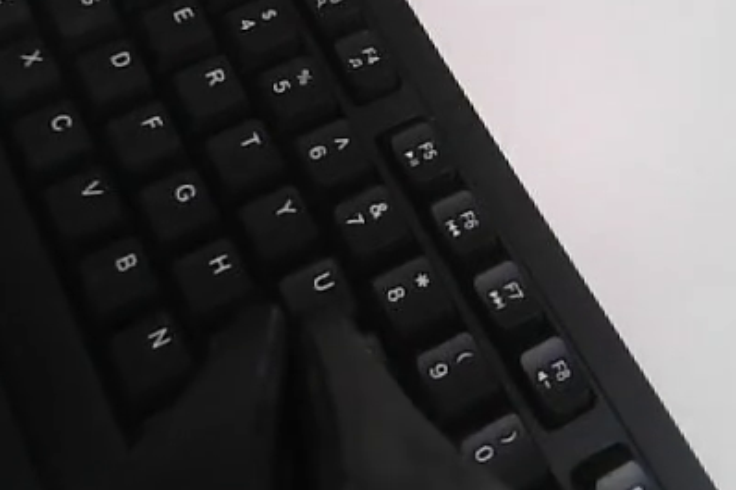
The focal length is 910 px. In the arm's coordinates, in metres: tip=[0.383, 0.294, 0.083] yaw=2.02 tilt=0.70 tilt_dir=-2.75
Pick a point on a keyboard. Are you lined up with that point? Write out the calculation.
Keyboard: at (134, 97)
Going straight down, the gripper lands at: (257, 443)
Error right in the image ≈ -0.032 m
Error up in the image ≈ 0.080 m
Image right, in the arm's axes = (cos(yaw), sin(yaw)) = (cos(2.02), sin(2.02)) = (-0.434, 0.901)
Image up, in the arm's axes = (-sin(yaw), cos(yaw)) = (-0.901, -0.434)
Move = error right × image right + error up × image up = -0.032 × (-0.434, 0.901) + 0.080 × (-0.901, -0.434) = (-0.058, -0.064) m
New position = tip + move = (0.383, 0.294) + (-0.058, -0.064) = (0.325, 0.230) m
Length of the move = √((-0.058)² + (-0.064)²) = 0.086 m
Lined up (within 0.02 m)? 0.086 ≥ 0.02, so no
